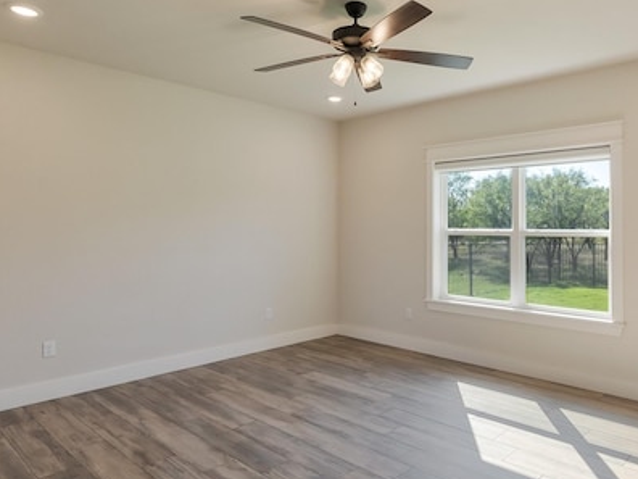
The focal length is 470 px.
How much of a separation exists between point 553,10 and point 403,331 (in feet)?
11.8

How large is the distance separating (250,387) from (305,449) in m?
1.26

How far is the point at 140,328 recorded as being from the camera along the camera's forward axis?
457 cm

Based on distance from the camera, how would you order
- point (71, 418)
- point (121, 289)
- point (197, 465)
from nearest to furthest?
1. point (197, 465)
2. point (71, 418)
3. point (121, 289)

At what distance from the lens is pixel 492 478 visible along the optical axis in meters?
2.46

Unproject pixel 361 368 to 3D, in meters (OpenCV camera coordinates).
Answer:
(0.44, 1.24, 4.53)

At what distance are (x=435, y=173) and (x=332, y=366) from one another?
226cm

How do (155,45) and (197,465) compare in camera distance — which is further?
(155,45)

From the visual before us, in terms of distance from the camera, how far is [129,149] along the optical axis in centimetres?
448

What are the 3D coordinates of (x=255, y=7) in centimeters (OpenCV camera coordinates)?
(-37, -142, 293)

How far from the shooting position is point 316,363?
15.7ft

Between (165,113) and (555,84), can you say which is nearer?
(555,84)

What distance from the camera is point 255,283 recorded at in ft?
17.4

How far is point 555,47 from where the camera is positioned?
318cm

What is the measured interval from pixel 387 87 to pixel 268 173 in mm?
1711

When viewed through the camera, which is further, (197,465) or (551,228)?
(551,228)

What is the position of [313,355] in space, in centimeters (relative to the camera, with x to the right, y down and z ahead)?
(-2, 122, 507)

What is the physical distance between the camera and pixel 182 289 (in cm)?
481

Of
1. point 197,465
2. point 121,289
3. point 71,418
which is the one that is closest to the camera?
point 197,465

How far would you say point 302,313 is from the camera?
570cm

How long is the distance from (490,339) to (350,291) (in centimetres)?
198

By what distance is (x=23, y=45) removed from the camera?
394 centimetres

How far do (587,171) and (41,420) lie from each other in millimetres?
4634
